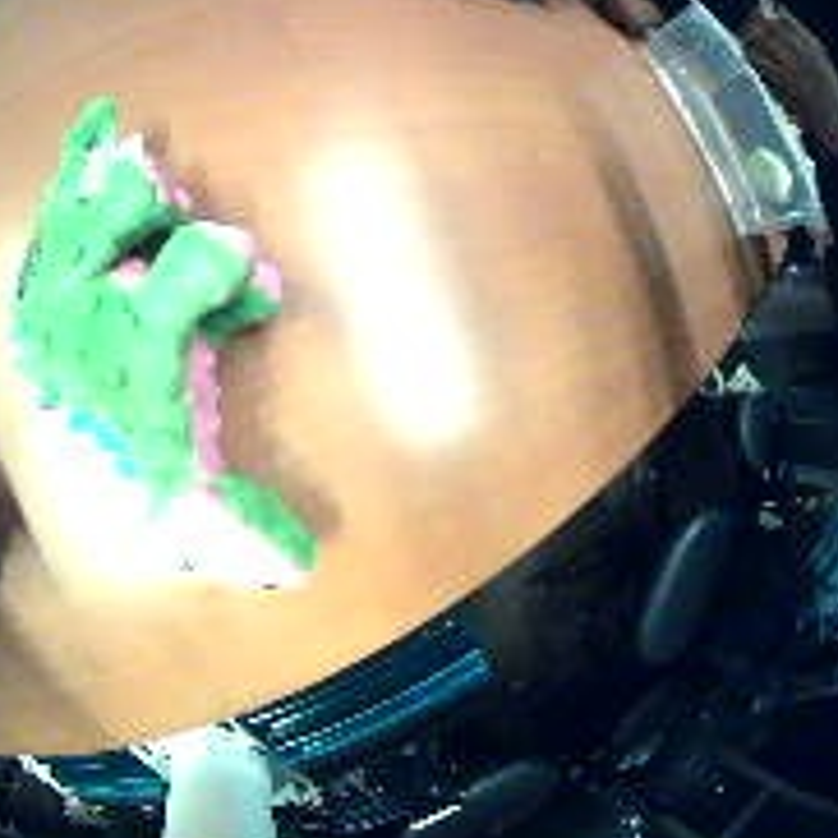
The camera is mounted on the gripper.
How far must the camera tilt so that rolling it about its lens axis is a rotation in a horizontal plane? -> ~22 deg.
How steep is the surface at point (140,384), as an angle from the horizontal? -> ~13 deg.
